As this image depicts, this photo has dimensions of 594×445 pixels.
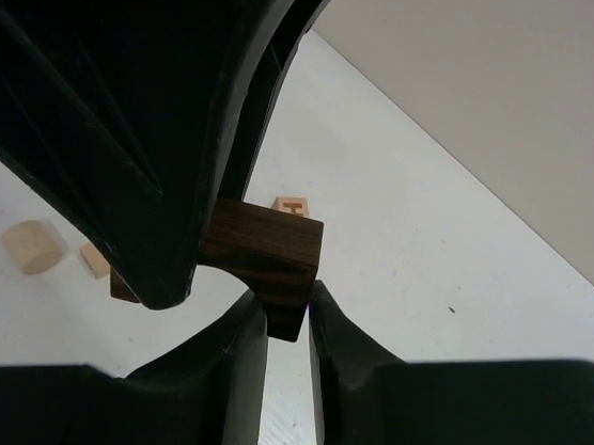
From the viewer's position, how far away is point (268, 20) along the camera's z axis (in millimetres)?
80

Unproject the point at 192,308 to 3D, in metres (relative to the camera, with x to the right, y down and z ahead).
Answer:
(-0.084, 0.070, 0.340)

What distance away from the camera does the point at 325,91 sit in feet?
1.728

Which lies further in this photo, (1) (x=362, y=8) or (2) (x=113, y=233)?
(1) (x=362, y=8)

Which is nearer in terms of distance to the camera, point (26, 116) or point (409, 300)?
point (26, 116)

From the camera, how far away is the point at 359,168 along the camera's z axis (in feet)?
1.577

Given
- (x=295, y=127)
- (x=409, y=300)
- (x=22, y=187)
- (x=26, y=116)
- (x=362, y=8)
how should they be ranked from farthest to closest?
(x=362, y=8) > (x=295, y=127) > (x=409, y=300) > (x=22, y=187) > (x=26, y=116)

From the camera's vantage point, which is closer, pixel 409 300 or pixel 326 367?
pixel 326 367

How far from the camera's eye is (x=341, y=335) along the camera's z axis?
92 millimetres

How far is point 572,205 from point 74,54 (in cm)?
52.9

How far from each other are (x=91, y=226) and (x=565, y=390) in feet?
0.352

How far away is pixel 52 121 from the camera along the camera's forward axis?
95 mm

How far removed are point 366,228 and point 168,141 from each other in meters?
0.359

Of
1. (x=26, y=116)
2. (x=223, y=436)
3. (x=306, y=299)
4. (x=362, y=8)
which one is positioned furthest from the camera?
(x=362, y=8)

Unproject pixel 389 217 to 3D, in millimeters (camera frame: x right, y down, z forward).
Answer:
(100, -6, 458)

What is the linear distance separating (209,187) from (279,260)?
3.0 centimetres

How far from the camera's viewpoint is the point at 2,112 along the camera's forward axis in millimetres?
90

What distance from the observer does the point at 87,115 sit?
93 mm

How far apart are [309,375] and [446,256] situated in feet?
0.689

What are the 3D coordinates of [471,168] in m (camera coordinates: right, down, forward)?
(0.223, -0.069, 0.535)

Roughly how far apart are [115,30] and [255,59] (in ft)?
0.094

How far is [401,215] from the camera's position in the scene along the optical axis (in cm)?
46.5

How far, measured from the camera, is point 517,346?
0.428 m
